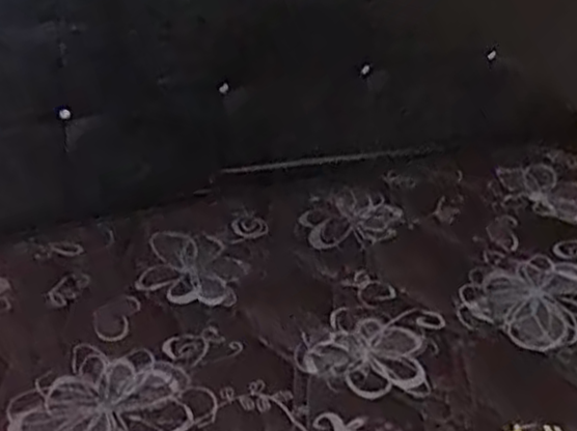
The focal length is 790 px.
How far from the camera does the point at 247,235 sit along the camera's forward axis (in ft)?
4.693

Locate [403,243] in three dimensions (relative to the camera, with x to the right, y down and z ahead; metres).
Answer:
(0.206, 0.051, 1.434)

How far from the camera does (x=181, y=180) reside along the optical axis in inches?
61.18

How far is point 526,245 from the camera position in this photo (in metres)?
1.456

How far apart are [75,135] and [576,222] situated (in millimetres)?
942

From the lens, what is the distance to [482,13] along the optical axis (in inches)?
61.91

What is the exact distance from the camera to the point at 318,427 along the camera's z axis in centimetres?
112.8

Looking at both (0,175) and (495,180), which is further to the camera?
(495,180)

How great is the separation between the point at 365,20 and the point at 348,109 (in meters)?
0.186

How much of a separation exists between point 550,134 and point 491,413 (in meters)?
0.792

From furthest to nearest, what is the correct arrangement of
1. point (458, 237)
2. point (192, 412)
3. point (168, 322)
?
point (458, 237), point (168, 322), point (192, 412)

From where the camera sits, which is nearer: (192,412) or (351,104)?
(192,412)

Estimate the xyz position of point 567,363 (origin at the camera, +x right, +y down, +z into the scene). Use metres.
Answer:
(0.429, 0.227, 1.244)

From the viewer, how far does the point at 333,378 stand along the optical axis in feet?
3.945

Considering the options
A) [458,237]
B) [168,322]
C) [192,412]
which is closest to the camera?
[192,412]

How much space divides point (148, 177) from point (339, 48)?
45.2cm

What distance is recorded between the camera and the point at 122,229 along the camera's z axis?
1428mm

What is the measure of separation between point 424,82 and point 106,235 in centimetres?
71.5

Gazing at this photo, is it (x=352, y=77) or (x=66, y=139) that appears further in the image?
(x=352, y=77)

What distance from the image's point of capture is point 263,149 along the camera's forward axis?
5.189 feet

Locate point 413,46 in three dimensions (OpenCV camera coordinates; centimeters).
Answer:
(24.9, -34.0, 157.5)

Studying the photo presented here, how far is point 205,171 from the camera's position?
1.548 metres

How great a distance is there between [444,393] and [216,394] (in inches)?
13.49
